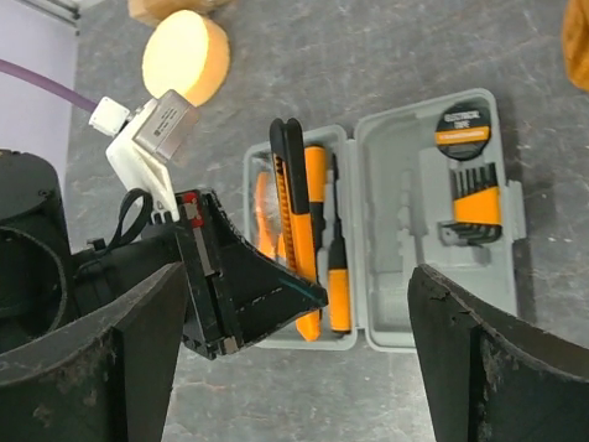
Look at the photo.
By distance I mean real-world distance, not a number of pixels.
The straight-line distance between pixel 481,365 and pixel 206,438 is 49.9 cm.
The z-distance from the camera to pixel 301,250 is 34.3 cm.
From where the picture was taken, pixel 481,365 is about 9.1 cm away.
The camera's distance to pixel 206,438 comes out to 52.5 cm.
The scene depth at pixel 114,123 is 29.1 cm.
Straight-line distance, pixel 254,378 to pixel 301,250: 21.2 cm.
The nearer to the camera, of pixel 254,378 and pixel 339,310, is pixel 339,310.
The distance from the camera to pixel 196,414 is 53.7 cm.
